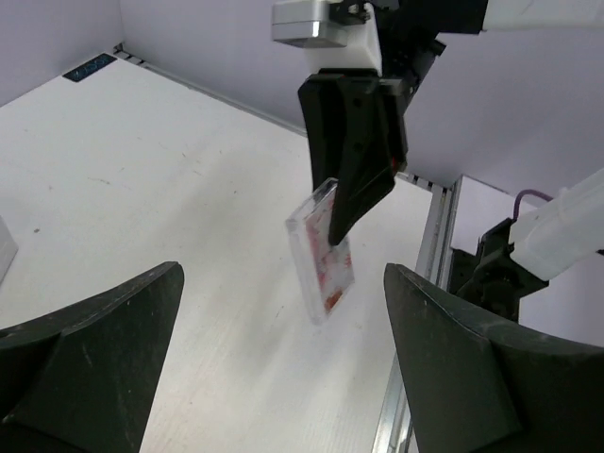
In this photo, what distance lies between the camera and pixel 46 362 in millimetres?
71

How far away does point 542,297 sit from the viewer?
573 mm

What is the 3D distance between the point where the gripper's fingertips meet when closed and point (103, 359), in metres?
0.074

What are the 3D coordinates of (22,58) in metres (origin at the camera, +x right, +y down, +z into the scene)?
(-0.436, -0.275, 0.586)

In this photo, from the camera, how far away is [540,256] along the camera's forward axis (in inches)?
15.09

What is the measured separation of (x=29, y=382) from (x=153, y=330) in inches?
2.17

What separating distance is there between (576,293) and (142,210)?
685 mm

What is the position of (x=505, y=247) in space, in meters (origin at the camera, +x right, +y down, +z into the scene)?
(0.237, 0.020, 0.414)

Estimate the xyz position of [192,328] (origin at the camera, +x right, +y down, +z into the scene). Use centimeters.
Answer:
(-12.0, 11.7, 43.7)

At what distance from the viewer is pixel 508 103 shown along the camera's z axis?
1.908 ft

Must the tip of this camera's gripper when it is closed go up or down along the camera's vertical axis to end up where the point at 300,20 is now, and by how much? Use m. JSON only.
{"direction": "up", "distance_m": 0.149}

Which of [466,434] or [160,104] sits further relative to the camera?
[160,104]

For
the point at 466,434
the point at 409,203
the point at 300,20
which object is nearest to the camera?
the point at 466,434

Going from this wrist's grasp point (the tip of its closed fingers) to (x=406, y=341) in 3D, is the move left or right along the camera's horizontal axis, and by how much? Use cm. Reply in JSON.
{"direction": "right", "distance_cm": 4.1}

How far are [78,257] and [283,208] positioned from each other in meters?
0.287

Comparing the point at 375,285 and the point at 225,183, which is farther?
the point at 225,183

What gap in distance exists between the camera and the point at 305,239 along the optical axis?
0.888ft

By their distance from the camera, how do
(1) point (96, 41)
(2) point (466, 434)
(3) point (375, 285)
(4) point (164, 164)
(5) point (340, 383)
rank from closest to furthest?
(2) point (466, 434), (5) point (340, 383), (3) point (375, 285), (4) point (164, 164), (1) point (96, 41)

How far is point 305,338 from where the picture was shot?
0.457m

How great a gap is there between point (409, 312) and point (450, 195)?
63.8 centimetres

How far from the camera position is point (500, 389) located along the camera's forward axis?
0.063 metres

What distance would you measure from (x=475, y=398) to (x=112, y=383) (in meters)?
0.086

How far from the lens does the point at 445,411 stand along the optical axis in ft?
0.285

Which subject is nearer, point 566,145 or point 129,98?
point 566,145

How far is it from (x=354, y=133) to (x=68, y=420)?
24.2 centimetres

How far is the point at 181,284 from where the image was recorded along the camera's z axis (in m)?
0.154

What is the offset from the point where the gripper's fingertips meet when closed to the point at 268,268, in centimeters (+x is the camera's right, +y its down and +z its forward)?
(-3.0, 3.6, 35.7)
